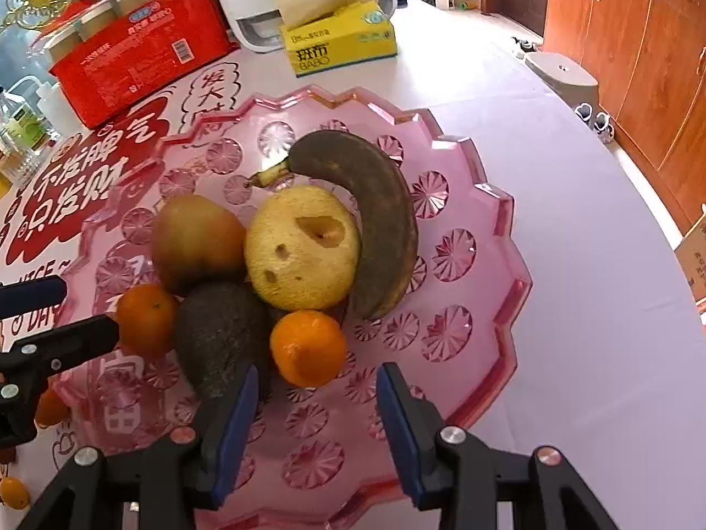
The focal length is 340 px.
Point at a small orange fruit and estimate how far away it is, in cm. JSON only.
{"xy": [307, 342], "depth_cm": 15.6}
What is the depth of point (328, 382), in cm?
17.7
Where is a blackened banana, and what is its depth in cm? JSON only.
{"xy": [341, 158], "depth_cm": 19.1}
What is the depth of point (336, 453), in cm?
13.2
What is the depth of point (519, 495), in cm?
6.1
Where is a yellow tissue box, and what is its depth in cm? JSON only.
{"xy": [356, 32], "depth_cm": 31.0}
